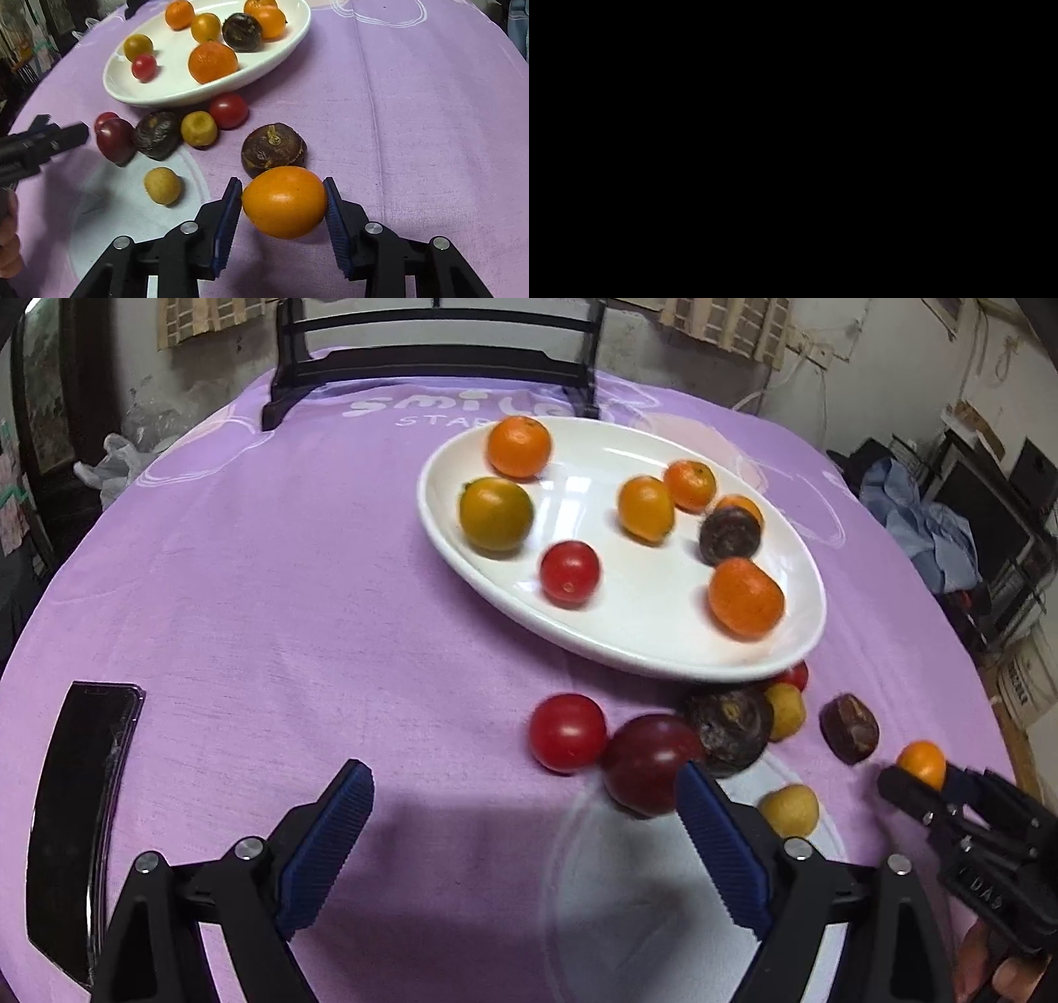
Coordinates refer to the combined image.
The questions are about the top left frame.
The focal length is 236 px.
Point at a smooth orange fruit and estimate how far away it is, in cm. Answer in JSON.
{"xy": [284, 201], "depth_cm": 9.6}
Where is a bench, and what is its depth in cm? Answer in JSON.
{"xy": [433, 112], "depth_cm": 16.5}
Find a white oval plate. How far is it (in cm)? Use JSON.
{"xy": [159, 97], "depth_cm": 16.2}
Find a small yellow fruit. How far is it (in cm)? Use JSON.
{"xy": [163, 186], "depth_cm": 13.5}
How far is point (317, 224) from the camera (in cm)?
10.1
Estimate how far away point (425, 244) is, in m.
0.069
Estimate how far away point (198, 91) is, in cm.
16.3
